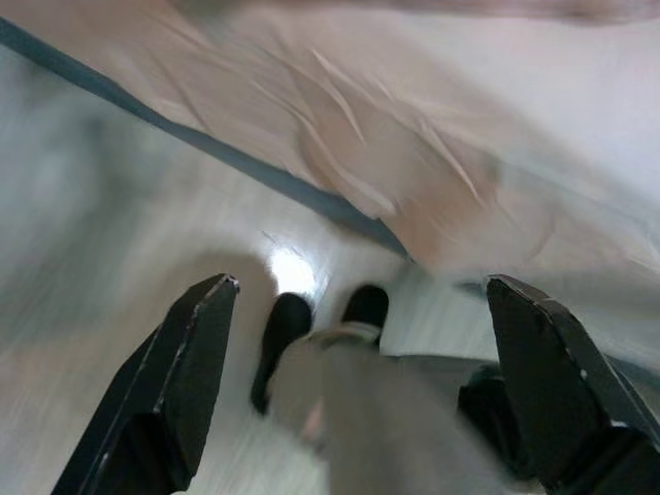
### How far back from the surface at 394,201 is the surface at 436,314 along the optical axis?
Around 36.1 centimeters.

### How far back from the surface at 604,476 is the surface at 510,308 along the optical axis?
Around 3.0 centimeters.

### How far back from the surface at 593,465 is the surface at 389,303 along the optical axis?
Around 60.6 centimeters.

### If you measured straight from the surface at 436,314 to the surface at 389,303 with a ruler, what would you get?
Around 8.8 centimeters.

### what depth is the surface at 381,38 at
Around 21.4 centimeters.

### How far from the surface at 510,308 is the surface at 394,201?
Around 24.4 centimeters.

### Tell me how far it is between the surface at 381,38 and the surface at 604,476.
Around 20.5 centimeters.

